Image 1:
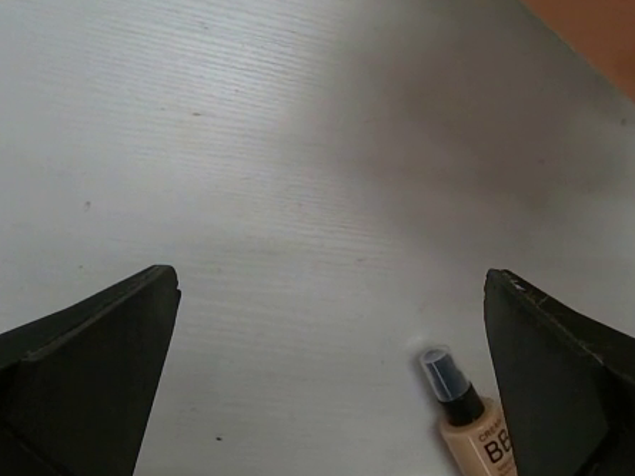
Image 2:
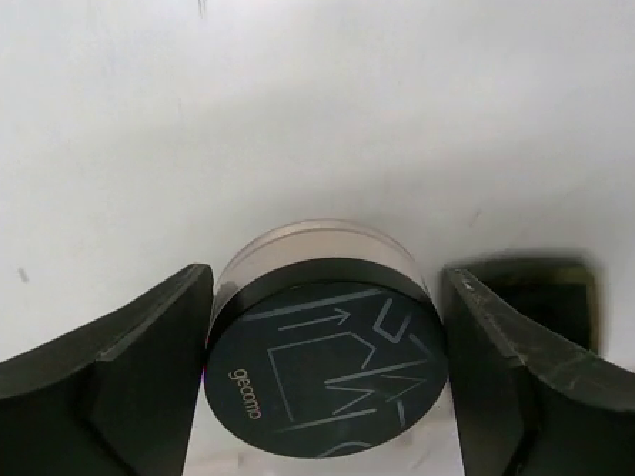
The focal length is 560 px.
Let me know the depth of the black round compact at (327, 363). 13.1 cm.
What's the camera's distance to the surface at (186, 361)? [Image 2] 12.8 cm.
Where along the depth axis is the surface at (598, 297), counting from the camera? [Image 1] 36.3 cm.
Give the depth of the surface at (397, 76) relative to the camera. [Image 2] 20.7 cm.
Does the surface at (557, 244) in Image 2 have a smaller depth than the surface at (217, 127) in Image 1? Yes.
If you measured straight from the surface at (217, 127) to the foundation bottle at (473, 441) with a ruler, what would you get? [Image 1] 22.5 cm.
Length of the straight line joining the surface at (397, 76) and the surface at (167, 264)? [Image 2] 12.1 cm.
